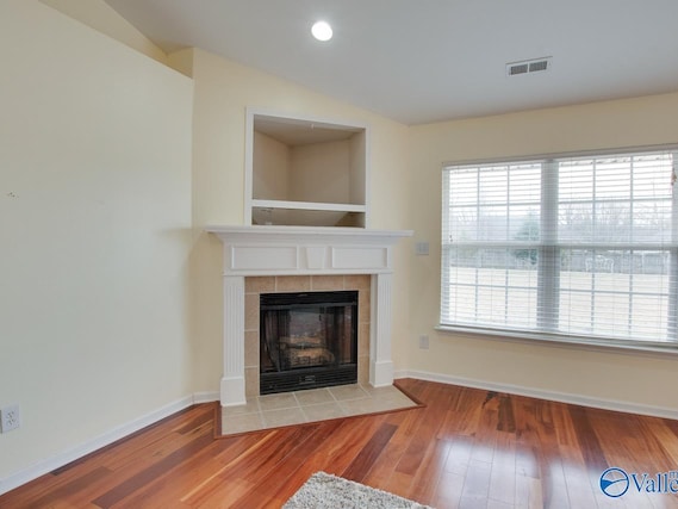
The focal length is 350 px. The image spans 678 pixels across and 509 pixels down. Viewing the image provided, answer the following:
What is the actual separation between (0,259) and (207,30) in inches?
73.1

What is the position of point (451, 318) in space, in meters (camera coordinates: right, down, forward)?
(1.03, 0.60, 3.28)

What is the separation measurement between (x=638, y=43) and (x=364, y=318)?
8.61 feet

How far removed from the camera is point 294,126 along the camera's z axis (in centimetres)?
307

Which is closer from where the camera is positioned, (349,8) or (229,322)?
(349,8)

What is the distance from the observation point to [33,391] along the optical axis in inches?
71.6

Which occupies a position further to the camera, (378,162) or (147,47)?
(378,162)

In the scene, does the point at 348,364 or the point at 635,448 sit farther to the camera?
the point at 348,364

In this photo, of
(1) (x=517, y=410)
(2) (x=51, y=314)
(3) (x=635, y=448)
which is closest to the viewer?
(2) (x=51, y=314)

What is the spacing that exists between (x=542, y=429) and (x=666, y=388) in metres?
1.06

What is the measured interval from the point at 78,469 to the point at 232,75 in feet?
8.98

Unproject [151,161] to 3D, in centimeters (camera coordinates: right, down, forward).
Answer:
(-127, -63, 238)

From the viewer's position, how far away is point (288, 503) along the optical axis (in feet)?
5.45

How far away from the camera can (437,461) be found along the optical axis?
6.75 ft

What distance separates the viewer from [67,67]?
1.92 m

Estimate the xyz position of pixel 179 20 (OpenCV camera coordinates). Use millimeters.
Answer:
(-1064, -1552, 2333)

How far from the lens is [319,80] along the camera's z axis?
2.79 meters

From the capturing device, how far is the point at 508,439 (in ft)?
7.60

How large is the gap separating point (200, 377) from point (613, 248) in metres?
3.34

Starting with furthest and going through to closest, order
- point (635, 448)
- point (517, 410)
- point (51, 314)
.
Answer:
point (517, 410), point (635, 448), point (51, 314)

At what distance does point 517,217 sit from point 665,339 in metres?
1.35

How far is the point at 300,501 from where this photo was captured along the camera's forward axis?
5.50 feet

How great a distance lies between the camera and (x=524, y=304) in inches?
120
